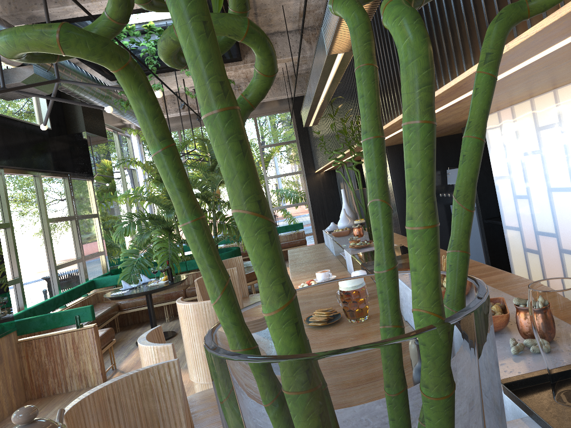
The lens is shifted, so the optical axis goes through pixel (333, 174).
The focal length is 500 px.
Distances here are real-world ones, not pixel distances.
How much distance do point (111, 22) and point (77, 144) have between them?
347 inches

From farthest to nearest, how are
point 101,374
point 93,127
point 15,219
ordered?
point 93,127 → point 15,219 → point 101,374

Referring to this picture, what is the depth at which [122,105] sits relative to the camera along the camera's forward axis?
25.2 feet

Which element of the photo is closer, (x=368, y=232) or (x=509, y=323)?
(x=509, y=323)

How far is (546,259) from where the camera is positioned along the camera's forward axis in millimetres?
3975

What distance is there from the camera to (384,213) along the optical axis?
0.42 m

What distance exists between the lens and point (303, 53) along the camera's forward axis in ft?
28.5

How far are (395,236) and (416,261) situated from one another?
182 inches

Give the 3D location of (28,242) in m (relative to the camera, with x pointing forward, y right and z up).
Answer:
(6.67, -4.09, -0.91)

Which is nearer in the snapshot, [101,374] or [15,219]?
[101,374]

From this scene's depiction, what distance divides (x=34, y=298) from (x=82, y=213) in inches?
76.3

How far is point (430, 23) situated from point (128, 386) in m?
2.25

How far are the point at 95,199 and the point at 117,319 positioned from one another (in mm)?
1993

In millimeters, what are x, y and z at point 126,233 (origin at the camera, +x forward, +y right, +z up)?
(8265, -3445, -982)

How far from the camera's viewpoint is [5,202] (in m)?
6.20

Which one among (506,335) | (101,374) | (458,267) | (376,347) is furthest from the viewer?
(101,374)

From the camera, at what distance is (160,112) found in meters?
0.38

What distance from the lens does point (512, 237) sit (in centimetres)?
451

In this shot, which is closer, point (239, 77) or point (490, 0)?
point (490, 0)

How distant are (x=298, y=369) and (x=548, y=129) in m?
3.72

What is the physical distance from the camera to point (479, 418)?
0.29 m

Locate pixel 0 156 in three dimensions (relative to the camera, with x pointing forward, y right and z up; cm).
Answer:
(609, -409, 22)

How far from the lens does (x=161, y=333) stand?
248cm
